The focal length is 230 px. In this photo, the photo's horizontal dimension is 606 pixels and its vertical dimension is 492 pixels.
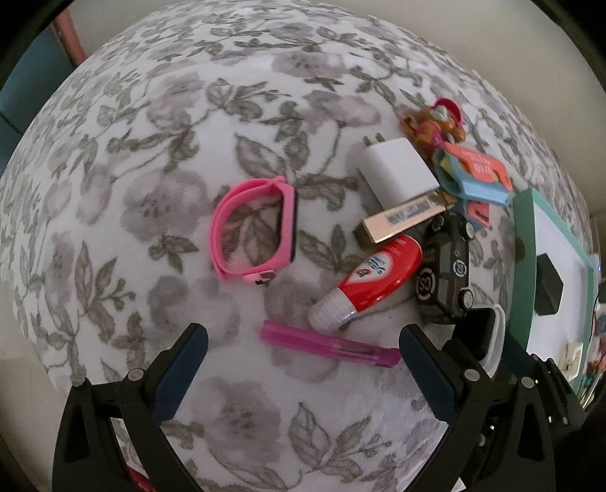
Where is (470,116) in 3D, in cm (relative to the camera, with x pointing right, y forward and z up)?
(20.1, 18.4, 17.2)

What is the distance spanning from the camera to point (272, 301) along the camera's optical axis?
13.3cm

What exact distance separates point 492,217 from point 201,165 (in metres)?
0.251

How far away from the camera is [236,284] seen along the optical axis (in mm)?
133

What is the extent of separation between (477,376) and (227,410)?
0.444 ft

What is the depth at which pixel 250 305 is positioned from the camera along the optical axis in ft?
0.432

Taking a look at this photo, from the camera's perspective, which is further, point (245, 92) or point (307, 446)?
point (245, 92)

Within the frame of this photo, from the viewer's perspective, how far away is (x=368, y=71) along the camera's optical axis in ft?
0.588

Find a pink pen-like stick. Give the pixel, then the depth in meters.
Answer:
(329, 346), 0.117 meters

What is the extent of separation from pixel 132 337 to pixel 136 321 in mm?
12

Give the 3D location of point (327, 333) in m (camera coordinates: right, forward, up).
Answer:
(0.015, 0.130, -0.042)

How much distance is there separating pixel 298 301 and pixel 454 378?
9.3 cm

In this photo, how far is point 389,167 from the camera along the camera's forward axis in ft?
0.420

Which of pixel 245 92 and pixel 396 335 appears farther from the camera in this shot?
pixel 245 92

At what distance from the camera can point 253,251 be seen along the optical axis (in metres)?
0.137

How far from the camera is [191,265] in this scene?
13.2cm

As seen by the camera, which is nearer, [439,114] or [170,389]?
[170,389]

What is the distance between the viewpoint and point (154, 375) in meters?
0.065
